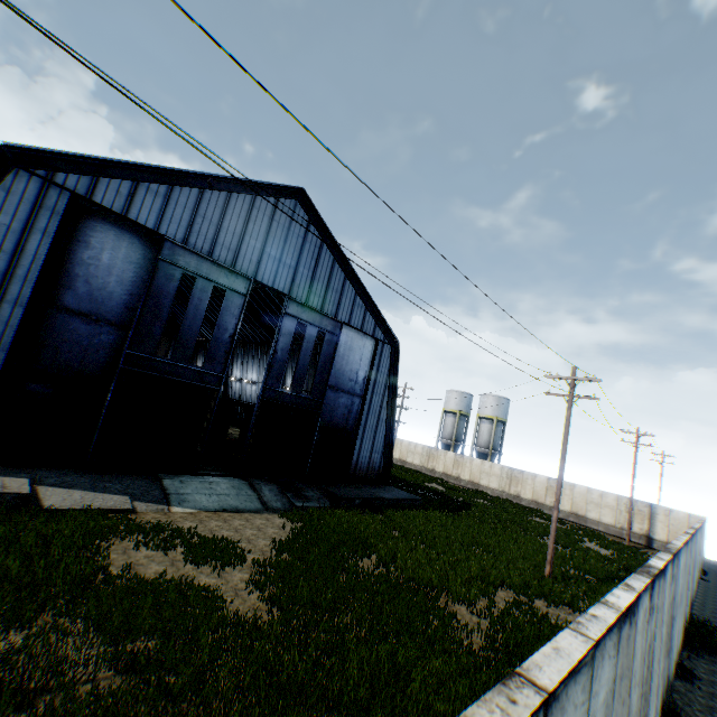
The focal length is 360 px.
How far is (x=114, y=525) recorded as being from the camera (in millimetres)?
11383

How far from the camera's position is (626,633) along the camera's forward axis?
4.13m

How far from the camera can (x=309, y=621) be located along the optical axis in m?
8.59

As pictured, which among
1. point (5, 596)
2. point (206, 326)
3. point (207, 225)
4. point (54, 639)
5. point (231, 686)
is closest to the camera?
point (231, 686)

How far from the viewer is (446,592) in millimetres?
12258

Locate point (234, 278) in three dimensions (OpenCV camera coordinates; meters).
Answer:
(-6.50, -4.21, 18.83)

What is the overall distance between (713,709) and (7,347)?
2423 cm

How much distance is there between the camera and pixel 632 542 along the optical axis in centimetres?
3222

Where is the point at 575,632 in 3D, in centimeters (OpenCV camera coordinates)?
(186, 235, 307)

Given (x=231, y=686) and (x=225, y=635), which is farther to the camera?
(x=225, y=635)

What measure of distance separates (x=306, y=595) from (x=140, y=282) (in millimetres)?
14723

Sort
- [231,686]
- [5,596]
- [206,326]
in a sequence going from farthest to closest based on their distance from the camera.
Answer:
[206,326] > [5,596] > [231,686]

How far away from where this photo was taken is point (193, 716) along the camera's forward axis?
5531mm

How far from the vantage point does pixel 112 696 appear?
560 cm

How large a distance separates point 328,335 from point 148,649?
18224 mm

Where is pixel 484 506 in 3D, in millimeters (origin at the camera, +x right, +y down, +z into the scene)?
(10547, 12422, 30000)

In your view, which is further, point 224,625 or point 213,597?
point 213,597

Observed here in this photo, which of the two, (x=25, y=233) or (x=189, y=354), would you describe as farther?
(x=189, y=354)

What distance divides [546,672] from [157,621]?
827 centimetres

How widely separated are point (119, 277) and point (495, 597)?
65.8ft

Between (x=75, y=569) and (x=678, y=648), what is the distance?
56.1 ft

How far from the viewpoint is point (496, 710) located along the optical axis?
75.9 inches

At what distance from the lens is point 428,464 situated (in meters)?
48.1
